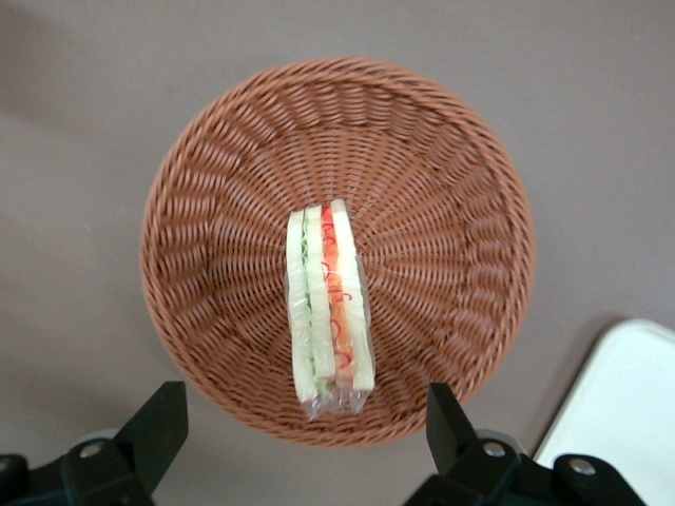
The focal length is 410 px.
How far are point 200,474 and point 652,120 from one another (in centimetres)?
51.0

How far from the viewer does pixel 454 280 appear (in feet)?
1.14

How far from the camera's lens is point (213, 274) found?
353 mm

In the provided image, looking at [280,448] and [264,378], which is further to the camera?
[280,448]

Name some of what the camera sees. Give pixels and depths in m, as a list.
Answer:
- basket (212, 211): 0.342 m
- sandwich (329, 306): 0.267 m

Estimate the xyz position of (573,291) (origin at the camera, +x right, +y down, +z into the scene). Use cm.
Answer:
(20.6, 2.9, 36.1)

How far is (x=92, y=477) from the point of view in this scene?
0.09 metres

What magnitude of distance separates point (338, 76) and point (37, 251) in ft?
0.99

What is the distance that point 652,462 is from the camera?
37.7cm

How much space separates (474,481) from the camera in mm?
92

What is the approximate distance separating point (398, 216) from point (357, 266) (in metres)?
0.07

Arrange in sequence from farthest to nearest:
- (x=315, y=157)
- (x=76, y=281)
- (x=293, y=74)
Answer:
1. (x=76, y=281)
2. (x=315, y=157)
3. (x=293, y=74)

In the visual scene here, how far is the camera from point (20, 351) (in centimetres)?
37.0

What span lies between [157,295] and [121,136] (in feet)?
0.48

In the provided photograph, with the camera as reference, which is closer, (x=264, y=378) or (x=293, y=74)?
(x=293, y=74)

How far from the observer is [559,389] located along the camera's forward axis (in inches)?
14.63

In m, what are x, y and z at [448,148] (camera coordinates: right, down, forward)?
(0.083, -0.085, 0.313)

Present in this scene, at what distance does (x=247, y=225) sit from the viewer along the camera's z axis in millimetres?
342
